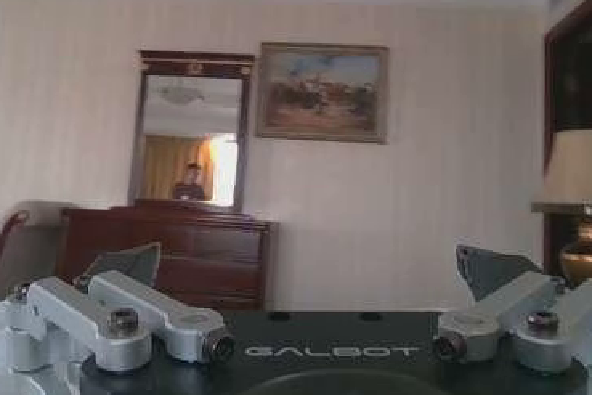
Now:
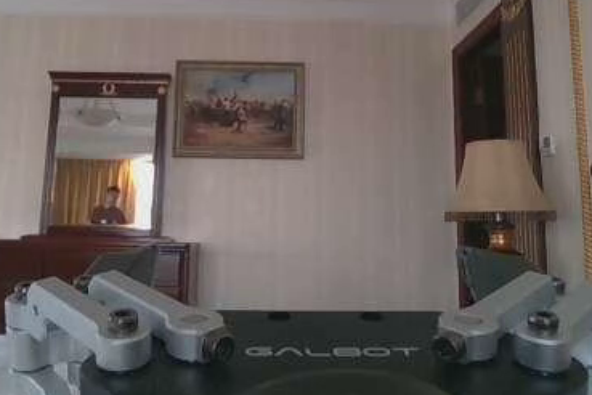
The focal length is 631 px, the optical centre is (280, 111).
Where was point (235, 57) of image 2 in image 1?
[318, 39]
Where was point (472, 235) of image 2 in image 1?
[559, 227]
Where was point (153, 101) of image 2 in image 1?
[237, 82]
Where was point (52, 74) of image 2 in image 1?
[141, 53]
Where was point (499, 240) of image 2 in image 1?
[589, 233]
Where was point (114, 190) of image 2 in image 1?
[195, 167]
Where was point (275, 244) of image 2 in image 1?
[353, 227]
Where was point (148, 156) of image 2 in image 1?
[230, 135]
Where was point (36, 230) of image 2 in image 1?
[124, 202]
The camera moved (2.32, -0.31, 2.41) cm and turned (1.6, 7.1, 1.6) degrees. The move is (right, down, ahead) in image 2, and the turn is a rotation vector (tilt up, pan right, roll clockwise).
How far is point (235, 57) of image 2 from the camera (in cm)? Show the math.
Same point in image 1: (318, 39)
Lens distortion: small
With the camera's turn undone = (318, 39) rotated by (-1.6, -7.1, -1.6) degrees = (238, 57)
Shift in x = 238 - 235 = 3 px, too small to triangulate
Estimated depth ≈ 395.1 cm
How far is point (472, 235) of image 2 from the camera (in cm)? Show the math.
Same point in image 1: (559, 227)
Lens distortion: small
With the camera's turn undone = (559, 227) rotated by (-1.6, -7.1, -1.6) degrees = (474, 233)
Shift in x = 474 - 472 = 2 px, too small to triangulate
Estimated depth ≈ 358.0 cm
